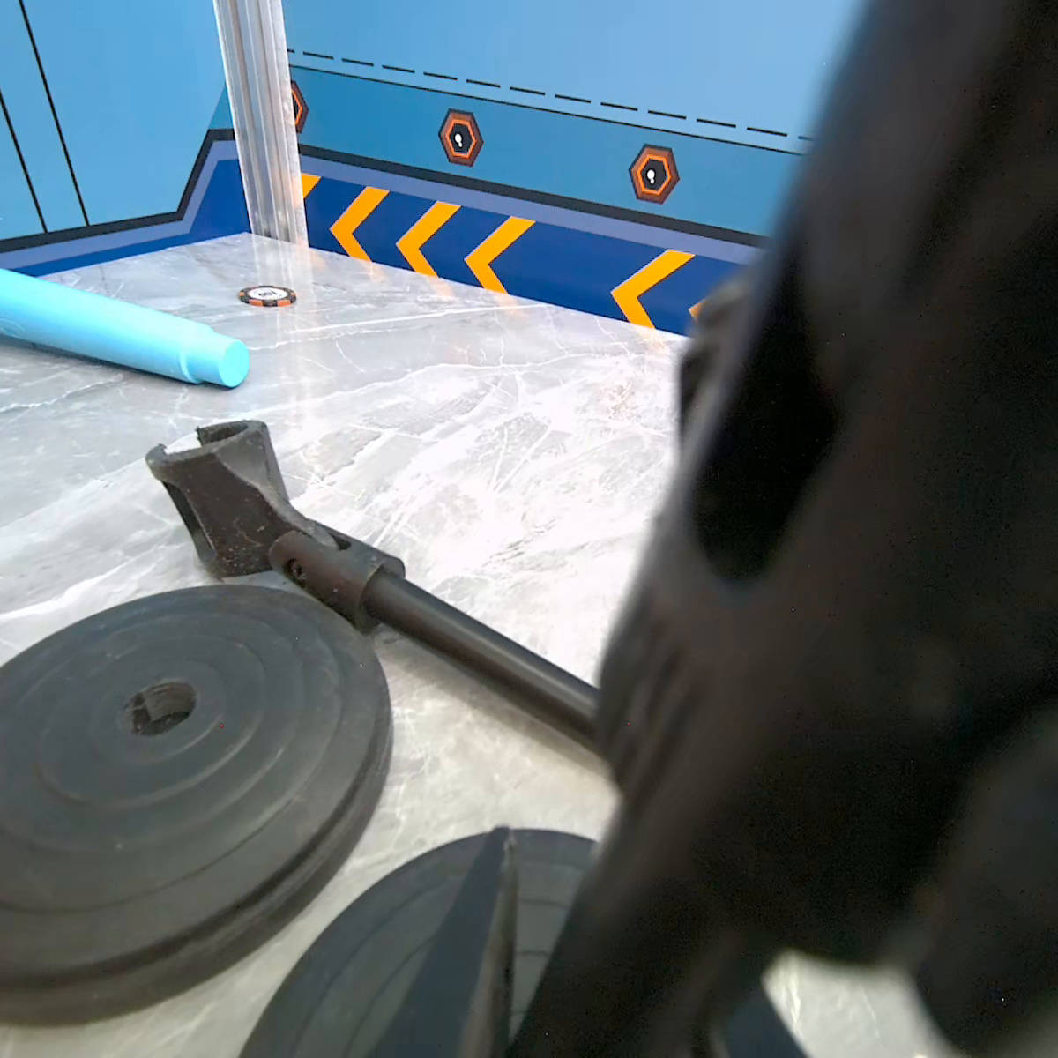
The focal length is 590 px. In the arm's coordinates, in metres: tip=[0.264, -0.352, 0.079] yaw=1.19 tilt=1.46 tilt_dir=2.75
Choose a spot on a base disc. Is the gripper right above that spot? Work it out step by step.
Base disc: at (133, 802)
Where the gripper would land: (548, 1031)
Offset right in the picture ≈ -0.100 m
Offset up in the picture ≈ 0.029 m
Picture right, in the arm's axes = (cos(yaw), sin(yaw)) = (cos(1.19), sin(1.19)) = (0.372, 0.928)
Picture up, in the arm's axes = (-sin(yaw), cos(yaw)) = (-0.928, 0.372)
Move = offset right × picture right + offset up × picture up = -0.100 × (0.372, 0.928) + 0.029 × (-0.928, 0.372) = (-0.064, -0.082) m
Goal = tip + move = (0.264, -0.352) + (-0.064, -0.082) = (0.200, -0.434) m
Distance to move = √((-0.064)² + (-0.082)²) = 0.104 m
Lined up (within 0.02 m)? 0.104 ≥ 0.02, so no
